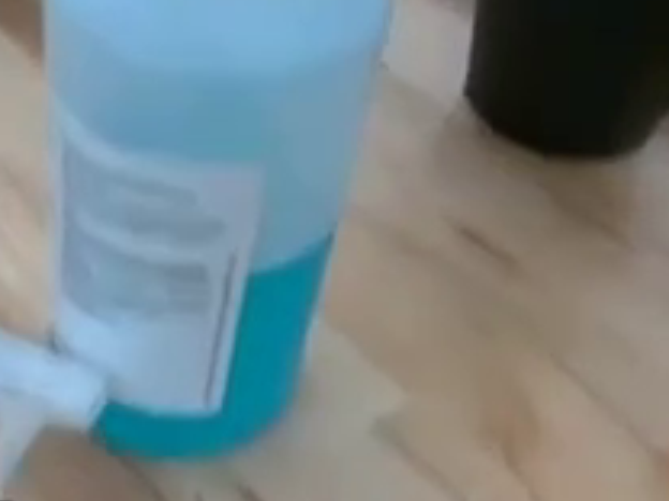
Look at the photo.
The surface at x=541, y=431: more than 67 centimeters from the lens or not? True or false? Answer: False.
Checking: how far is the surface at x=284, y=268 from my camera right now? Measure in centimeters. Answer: 29.2
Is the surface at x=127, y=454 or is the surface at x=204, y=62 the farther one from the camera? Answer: surface at x=127, y=454
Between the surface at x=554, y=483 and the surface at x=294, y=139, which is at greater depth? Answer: surface at x=554, y=483
